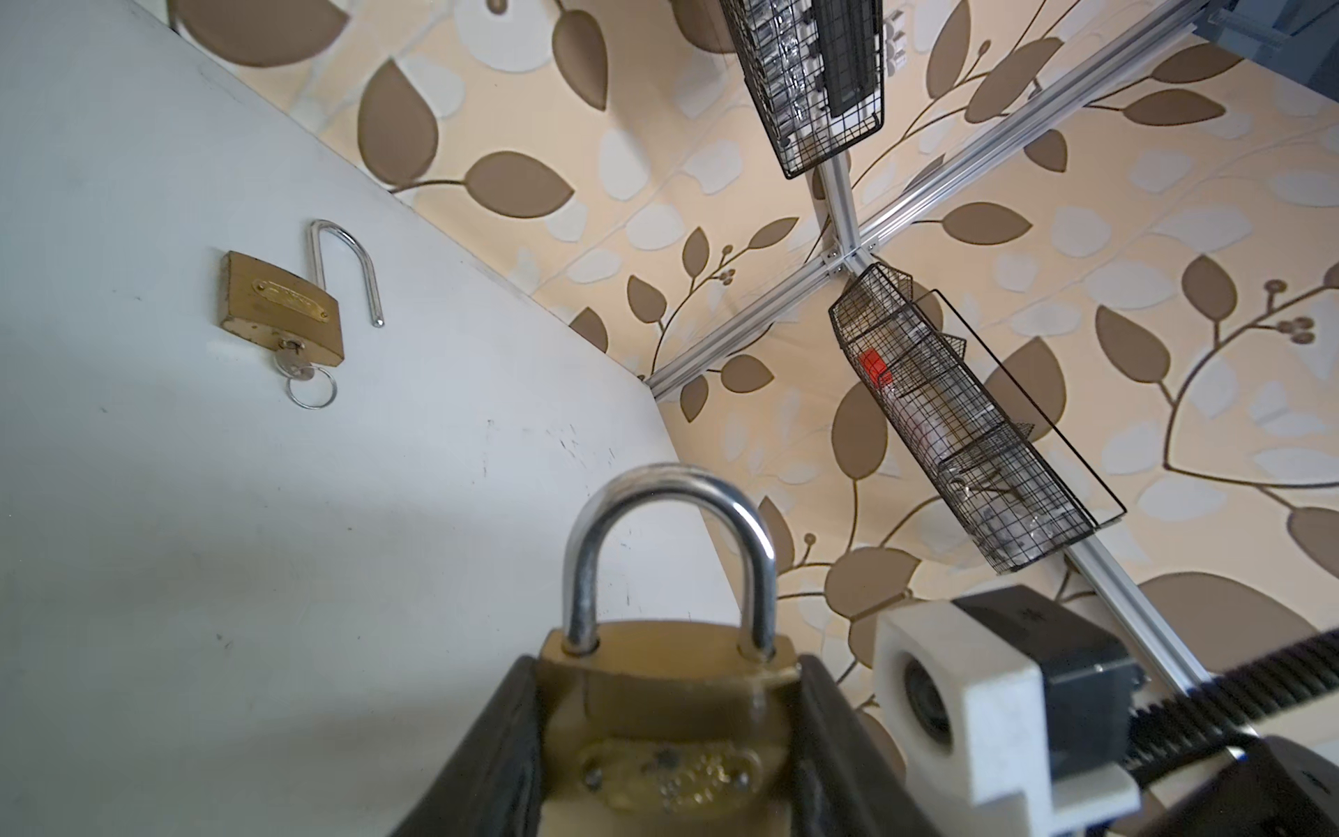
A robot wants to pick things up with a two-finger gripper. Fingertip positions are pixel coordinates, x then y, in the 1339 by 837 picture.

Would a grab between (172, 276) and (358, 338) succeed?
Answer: Yes

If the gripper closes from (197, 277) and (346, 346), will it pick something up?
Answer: Yes

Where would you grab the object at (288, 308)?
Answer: [[183, 273], [357, 356]]

